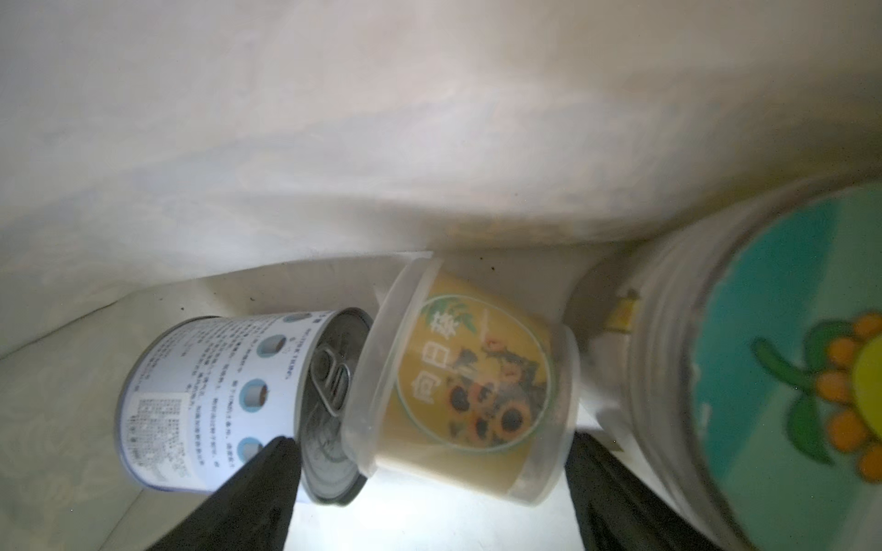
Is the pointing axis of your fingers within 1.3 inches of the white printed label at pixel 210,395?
No.
